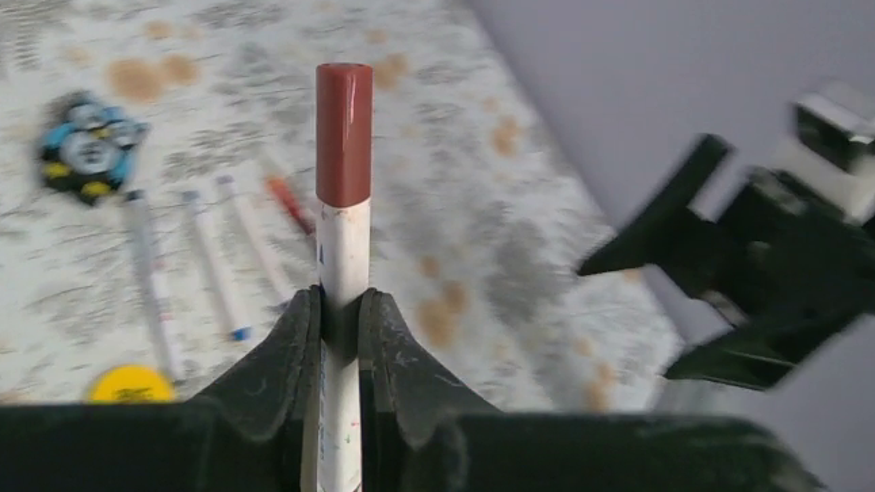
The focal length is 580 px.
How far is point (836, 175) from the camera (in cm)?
32.4
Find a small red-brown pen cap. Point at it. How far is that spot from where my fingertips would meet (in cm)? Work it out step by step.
Where the fingertips would meet: pixel (347, 306), depth ≈ 14.9 cm
Small red-brown pen cap: pixel (343, 77), depth ≈ 11.8 cm
Forward = object depth - fingertip depth = 11.8 - 14.9 = -3.1 cm
Right of the fingertips ≈ 0.0 cm
Down from the fingertips ≈ -5.0 cm
Straight-line distance = sqrt(forward^2 + right^2 + down^2) = sqrt((-3.1)^2 + 0.0^2 + (-5.0)^2) = 5.9 cm
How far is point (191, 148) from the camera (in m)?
0.438
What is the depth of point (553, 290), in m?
0.636
